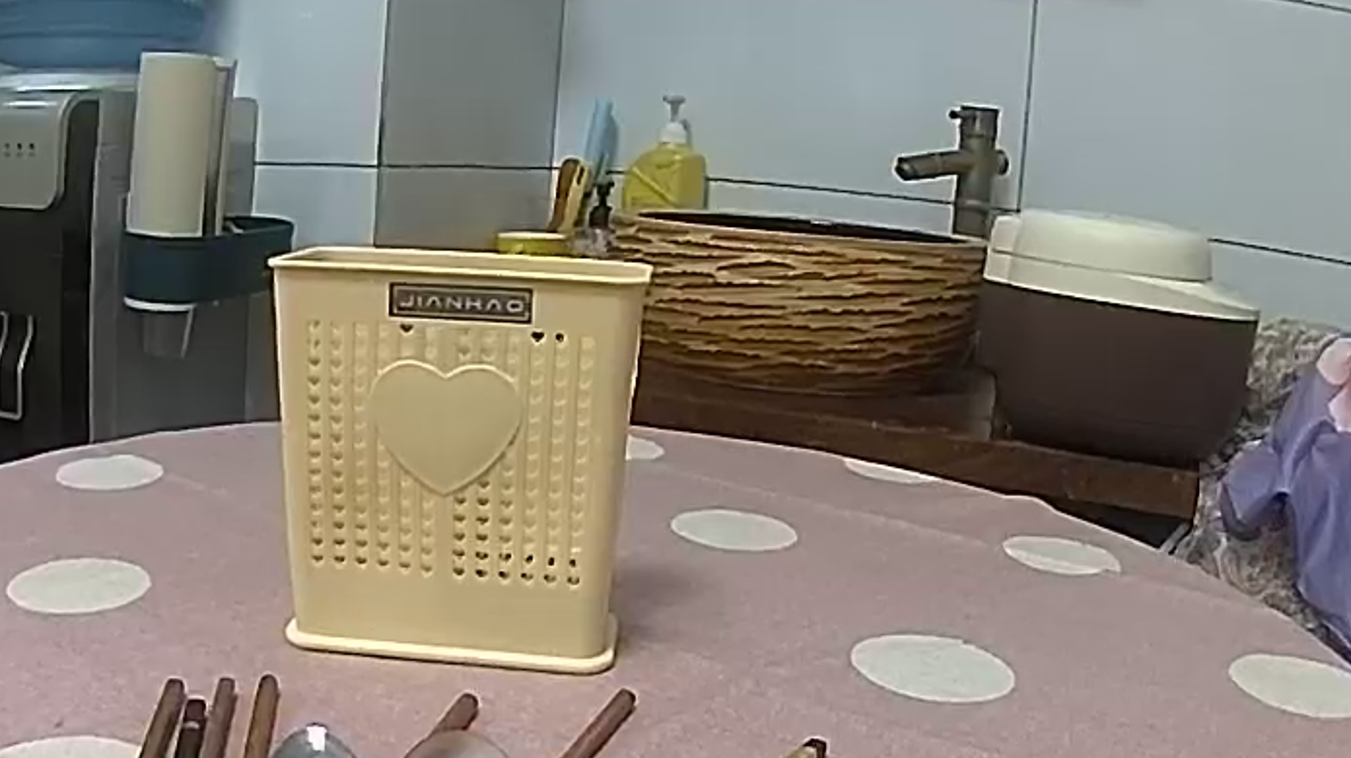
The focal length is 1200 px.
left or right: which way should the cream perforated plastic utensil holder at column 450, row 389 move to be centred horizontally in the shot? Right.
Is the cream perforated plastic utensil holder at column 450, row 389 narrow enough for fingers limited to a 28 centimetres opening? Yes.
